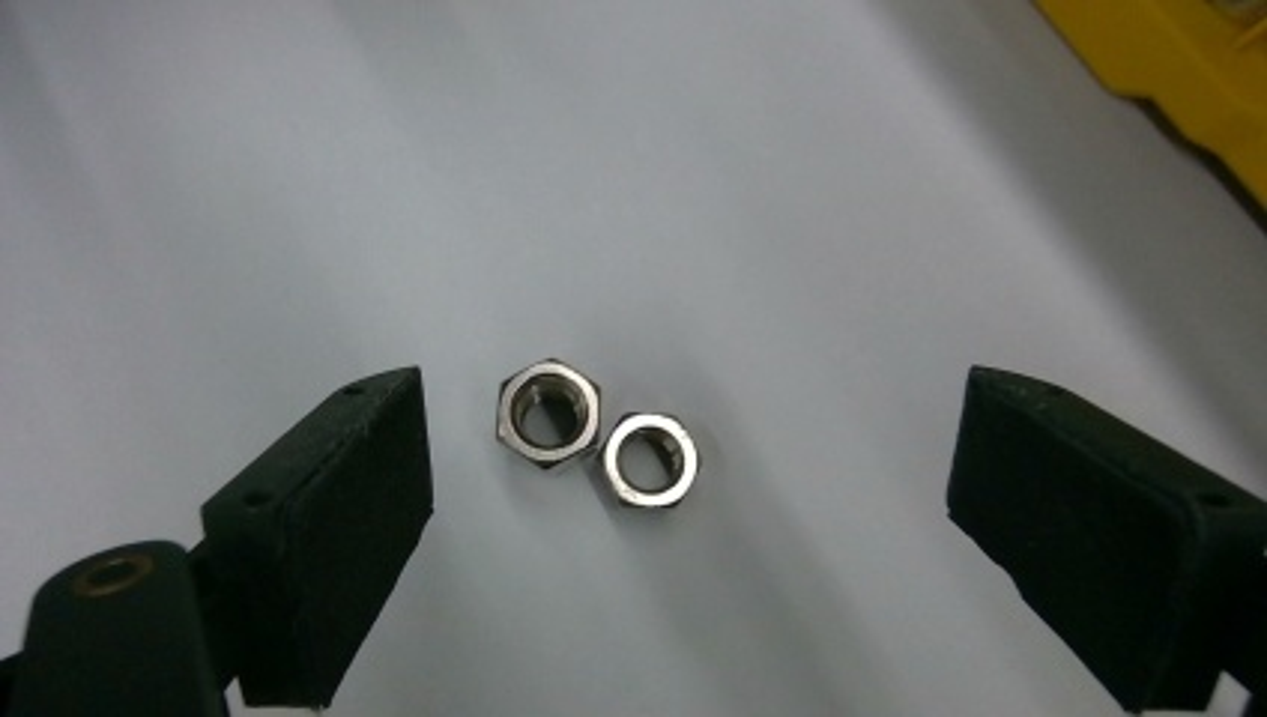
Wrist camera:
<question>So how far away from us is the small steel hex nut located at 551,386 in this picture, in cm?</question>
<answer>15.0cm.</answer>
<question>Determine whether the small steel hex nut located at 551,386 is narrower than 5cm. Reply YES or NO.</question>
<answer>YES.</answer>
